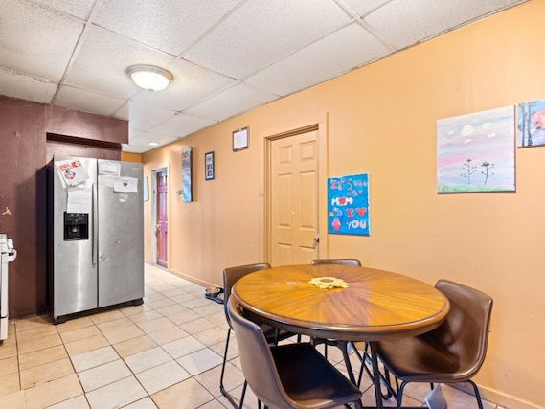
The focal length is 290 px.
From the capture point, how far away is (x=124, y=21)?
1.96m

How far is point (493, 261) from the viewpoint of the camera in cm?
197

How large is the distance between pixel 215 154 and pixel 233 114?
0.72 m

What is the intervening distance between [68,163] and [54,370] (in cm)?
210

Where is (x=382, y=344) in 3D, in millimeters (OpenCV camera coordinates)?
(630, 800, 1642)

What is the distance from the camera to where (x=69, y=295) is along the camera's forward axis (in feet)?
10.6

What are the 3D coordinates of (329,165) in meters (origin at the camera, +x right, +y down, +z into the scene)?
(0.58, -0.40, 2.93)

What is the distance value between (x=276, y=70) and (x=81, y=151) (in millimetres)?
2950

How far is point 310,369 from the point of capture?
1436 mm

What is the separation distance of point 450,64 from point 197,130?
3.63m

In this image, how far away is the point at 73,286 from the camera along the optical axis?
10.7 ft

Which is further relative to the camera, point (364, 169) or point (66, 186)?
point (66, 186)

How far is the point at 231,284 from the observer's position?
2.11 m

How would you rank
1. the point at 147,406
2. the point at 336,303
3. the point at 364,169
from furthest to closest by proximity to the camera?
the point at 364,169 > the point at 147,406 > the point at 336,303

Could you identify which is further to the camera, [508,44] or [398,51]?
[398,51]

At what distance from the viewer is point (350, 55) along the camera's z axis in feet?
8.02

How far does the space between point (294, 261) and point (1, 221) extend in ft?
11.2

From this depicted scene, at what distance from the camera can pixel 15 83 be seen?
294cm

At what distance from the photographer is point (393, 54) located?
95.2 inches

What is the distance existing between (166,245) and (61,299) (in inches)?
112

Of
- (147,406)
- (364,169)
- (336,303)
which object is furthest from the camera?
(364,169)

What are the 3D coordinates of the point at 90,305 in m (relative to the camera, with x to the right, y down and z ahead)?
(-2.17, 1.20, 3.37)

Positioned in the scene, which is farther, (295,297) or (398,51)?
(398,51)
